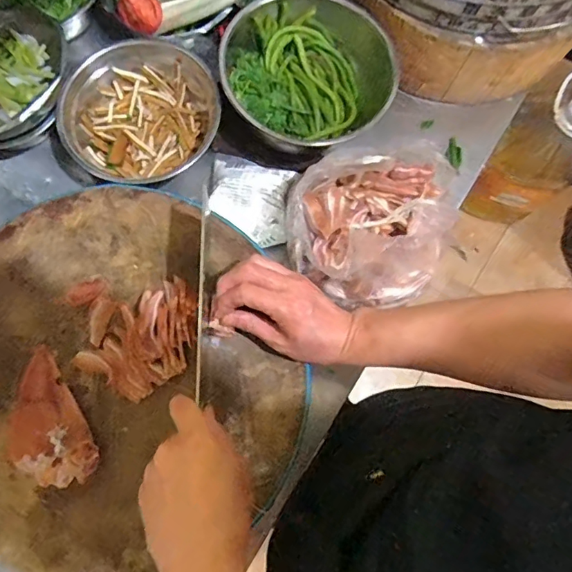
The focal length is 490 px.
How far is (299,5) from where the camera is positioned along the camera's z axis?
70.9 cm

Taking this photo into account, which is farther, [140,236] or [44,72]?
[44,72]

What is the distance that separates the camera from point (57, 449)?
45.8 centimetres

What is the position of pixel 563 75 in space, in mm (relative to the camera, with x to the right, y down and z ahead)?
(672, -517, 1275)

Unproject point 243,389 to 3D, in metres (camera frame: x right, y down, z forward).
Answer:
(-0.046, 0.108, 0.506)

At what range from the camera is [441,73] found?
0.728m

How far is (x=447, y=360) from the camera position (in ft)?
1.471

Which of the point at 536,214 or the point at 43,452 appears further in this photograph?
the point at 536,214

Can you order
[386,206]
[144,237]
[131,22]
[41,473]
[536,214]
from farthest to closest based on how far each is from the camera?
[536,214], [131,22], [386,206], [144,237], [41,473]

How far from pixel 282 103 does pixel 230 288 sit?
0.358 m

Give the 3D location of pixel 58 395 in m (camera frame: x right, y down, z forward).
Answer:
(-0.235, 0.113, 0.481)

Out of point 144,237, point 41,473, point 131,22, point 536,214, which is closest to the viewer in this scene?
point 41,473

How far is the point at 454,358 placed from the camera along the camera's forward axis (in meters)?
0.445

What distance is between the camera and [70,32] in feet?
2.473

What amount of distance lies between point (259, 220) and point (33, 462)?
0.418 m

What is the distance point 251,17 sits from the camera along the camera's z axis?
69.7 cm

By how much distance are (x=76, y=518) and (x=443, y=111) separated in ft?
2.463

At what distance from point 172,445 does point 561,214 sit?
1.664 m

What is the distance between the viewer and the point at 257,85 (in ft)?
2.310

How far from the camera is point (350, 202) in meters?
0.620

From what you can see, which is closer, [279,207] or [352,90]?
[279,207]

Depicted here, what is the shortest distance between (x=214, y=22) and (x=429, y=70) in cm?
33.1
